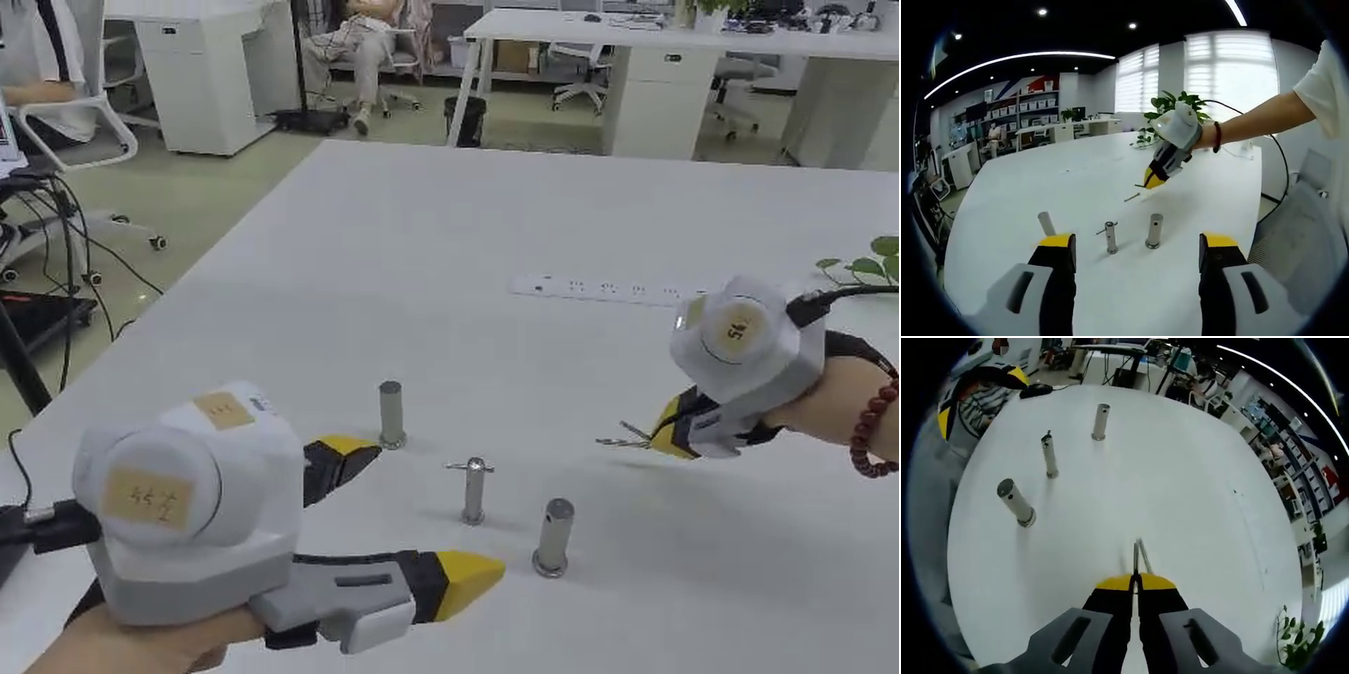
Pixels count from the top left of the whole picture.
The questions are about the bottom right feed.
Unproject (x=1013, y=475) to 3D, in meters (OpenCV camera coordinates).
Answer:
(-0.175, -0.049, 0.161)

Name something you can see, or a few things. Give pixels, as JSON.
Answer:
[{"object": "thin silver wire cotter pin", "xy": [1137, 554]}]

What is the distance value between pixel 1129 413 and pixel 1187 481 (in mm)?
224

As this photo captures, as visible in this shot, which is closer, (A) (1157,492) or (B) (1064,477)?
(B) (1064,477)

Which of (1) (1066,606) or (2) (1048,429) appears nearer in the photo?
(1) (1066,606)

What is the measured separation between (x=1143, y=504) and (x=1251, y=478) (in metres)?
0.471

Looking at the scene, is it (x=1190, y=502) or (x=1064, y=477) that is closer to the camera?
(x=1064, y=477)

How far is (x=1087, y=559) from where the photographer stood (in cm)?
15.0

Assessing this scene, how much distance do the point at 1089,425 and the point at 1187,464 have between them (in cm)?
21.5

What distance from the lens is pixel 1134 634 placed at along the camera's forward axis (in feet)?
0.404

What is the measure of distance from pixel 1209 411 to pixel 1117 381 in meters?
2.268

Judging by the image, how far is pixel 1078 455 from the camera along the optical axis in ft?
0.691

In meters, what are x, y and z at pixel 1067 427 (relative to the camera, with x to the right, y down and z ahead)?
(-0.125, -0.156, 0.234)

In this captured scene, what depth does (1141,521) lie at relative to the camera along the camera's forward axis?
0.191m

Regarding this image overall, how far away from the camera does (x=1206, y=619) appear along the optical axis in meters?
0.045

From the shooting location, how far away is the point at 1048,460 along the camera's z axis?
15.2 centimetres

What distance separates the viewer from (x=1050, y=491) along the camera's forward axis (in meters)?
0.171

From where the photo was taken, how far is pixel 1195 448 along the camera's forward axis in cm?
33.1
